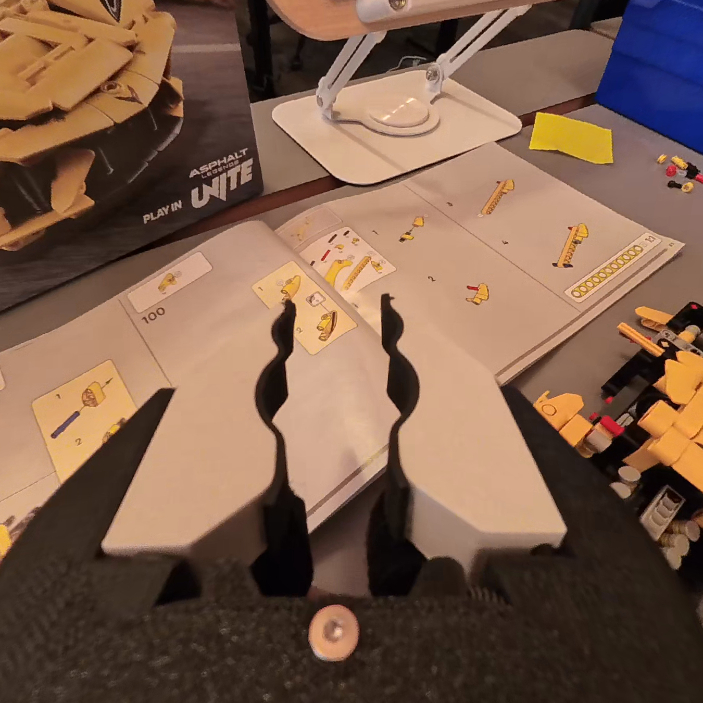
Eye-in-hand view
Of pixel <143, 524> and pixel <318, 188>, the one sitting further away is pixel <318, 188>.
Measured from the camera, pixel <128, 1> is 0.21 m away.
The open instruction booklet at <222, 360> appears at a camera distance of 0.10 m.
Comparing how far the document stand at <396, 117> and pixel <77, 359> are from the camera, the nearer is pixel <77, 359>.
